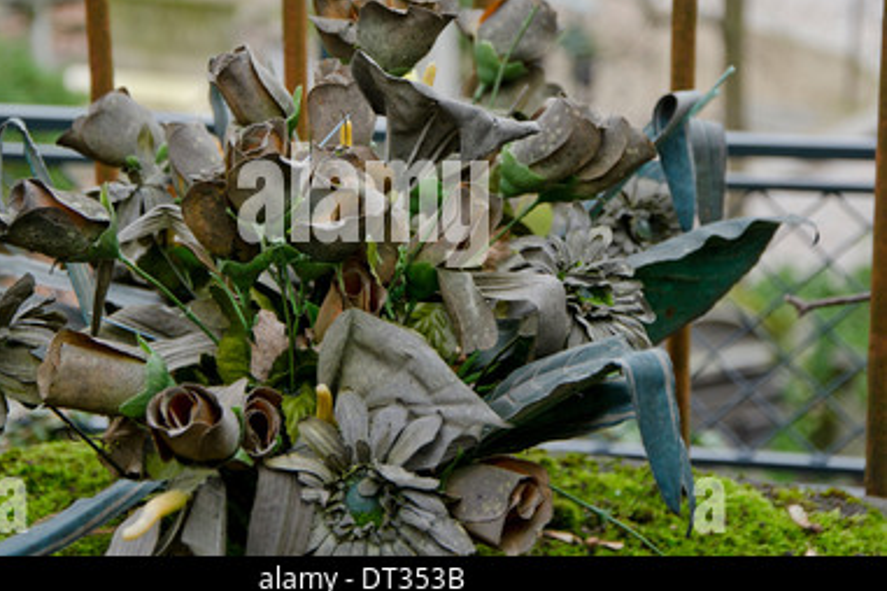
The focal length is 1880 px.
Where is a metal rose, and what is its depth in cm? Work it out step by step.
Position in the image: (573, 154)
Endpoints: (504, 168), (650, 140)
Size in the image = √((650 − 504)² + (168 − 140)²) = 149 px
Real size ≈ 7.9 cm
Distance from the camera = focal length × real size / size in the image = 1880 × 7.9 / 149 = 99.7 cm
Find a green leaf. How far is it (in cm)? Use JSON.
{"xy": [75, 520], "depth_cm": 92.9}
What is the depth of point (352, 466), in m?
0.937
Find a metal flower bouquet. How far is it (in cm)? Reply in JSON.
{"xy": [348, 292], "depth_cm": 99.4}
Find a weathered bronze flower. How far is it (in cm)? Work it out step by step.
Position in the image: (371, 485)
Endpoints: (306, 419), (441, 554)
Size in the image = √((441 − 306)² + (554 − 419)²) = 191 px
Real size ≈ 9.4 cm
Distance from the camera = focal length × real size / size in the image = 1880 × 9.4 / 191 = 92.5 cm
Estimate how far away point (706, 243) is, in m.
1.115
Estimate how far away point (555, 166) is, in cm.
100.1
